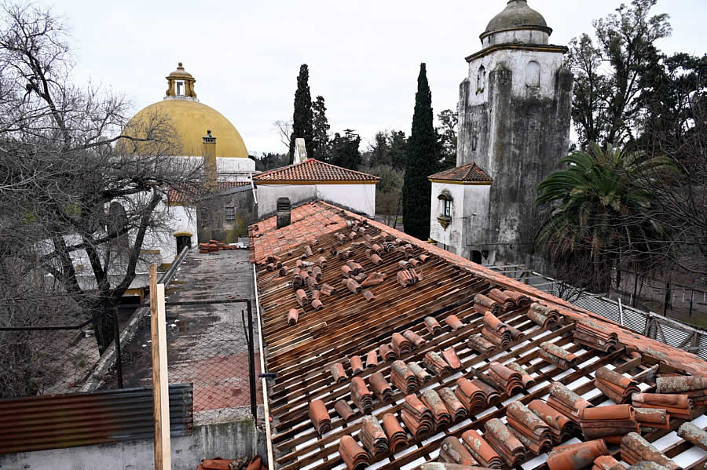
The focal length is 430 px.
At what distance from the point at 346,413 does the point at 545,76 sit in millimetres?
21775

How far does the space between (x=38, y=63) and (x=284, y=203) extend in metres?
8.54

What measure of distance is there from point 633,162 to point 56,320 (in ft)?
55.0

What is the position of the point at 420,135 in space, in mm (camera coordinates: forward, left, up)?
(29406, -4560, 6773)

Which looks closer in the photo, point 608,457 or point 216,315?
point 608,457

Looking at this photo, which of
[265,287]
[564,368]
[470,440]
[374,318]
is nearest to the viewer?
[470,440]

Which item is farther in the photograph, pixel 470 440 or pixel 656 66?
pixel 656 66

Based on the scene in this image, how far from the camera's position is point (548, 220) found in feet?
59.8

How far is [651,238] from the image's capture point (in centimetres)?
1551

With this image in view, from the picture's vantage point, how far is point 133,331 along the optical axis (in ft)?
31.1

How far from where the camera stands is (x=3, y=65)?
12.1 meters

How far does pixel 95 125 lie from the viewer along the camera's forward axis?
1343 cm

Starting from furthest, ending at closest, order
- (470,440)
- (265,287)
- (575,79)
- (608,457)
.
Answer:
(575,79) > (265,287) > (470,440) > (608,457)

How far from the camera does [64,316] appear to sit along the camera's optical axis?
11.0 meters

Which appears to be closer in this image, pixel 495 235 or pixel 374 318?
pixel 374 318

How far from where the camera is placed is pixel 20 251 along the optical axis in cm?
986

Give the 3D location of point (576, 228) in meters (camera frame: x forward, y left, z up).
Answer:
(15.73, -8.11, 0.23)

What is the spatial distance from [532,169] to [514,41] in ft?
20.4

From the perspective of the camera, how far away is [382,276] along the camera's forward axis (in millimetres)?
6699

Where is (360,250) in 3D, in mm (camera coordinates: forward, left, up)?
(8531, -147, -309)

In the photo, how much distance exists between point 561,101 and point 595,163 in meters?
6.47

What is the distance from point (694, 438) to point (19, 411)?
23.1ft

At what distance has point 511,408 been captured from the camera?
304 centimetres
